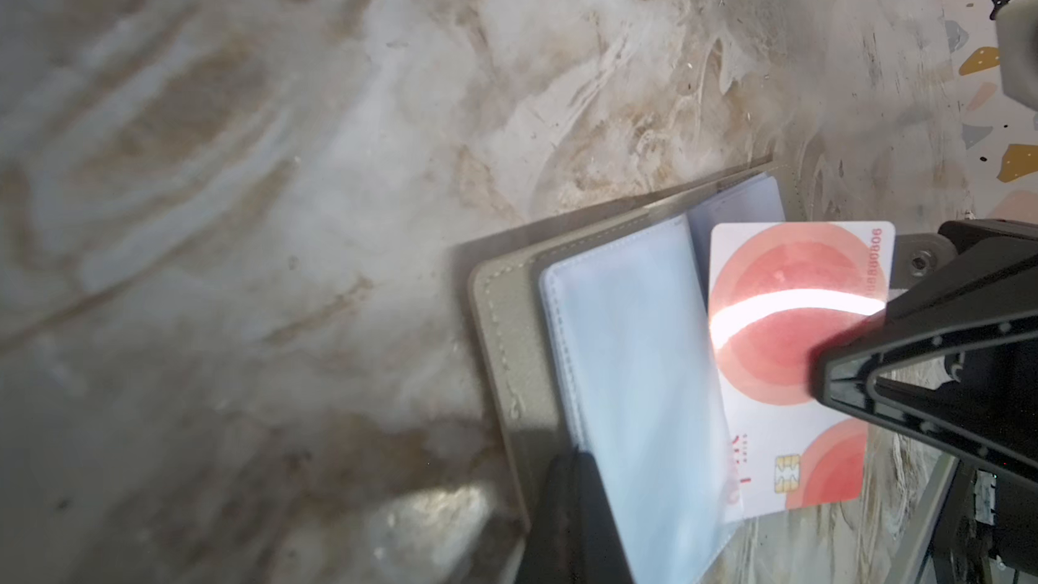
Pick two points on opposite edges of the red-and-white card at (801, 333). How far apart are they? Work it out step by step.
Actual size ≈ 8.6 cm
Edge pixels: (801, 222), (801, 506)
Size in pixels = 506 - 222 = 284 px
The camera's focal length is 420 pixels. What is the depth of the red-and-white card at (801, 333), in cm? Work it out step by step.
Depth = focal length · actual size / size in pixels = 420 · 8.6 / 284 = 12.7 cm
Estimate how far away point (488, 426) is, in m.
0.09
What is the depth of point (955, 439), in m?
0.12
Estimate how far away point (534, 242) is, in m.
0.10
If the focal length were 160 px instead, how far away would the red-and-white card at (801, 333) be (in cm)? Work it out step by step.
Depth = focal length · actual size / size in pixels = 160 · 8.6 / 284 = 4.8 cm
